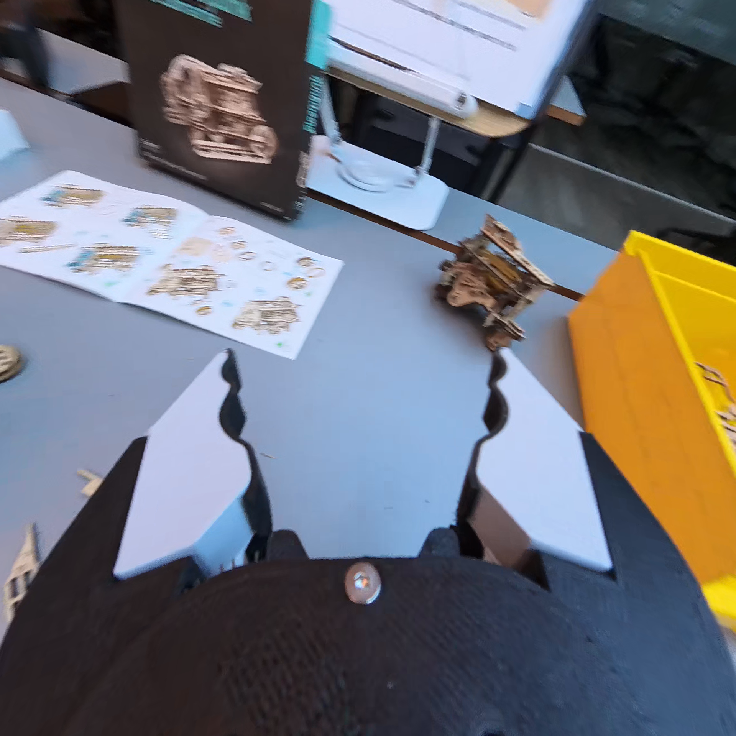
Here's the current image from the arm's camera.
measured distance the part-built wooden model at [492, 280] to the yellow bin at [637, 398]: 15 cm.
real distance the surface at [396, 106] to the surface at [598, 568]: 134 cm.
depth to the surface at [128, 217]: 30 cm.
